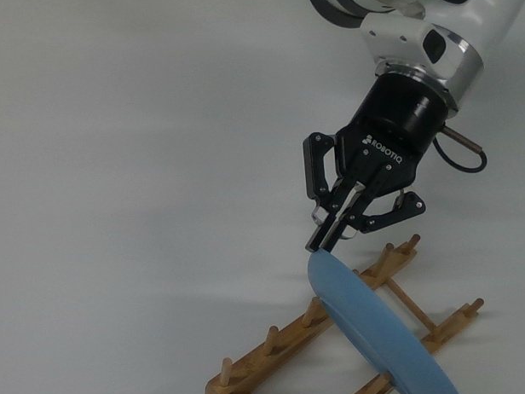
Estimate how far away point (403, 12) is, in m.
0.730
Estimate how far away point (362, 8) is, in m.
0.753
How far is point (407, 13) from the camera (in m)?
0.725
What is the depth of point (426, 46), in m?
0.660
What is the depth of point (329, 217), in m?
0.691
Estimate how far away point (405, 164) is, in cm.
70.6
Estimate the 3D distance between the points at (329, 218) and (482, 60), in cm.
21.0
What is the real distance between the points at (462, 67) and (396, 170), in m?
0.110
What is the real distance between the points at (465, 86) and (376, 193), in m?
0.131
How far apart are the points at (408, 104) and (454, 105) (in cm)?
5.5
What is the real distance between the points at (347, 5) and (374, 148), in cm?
16.1
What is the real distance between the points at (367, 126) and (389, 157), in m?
0.035
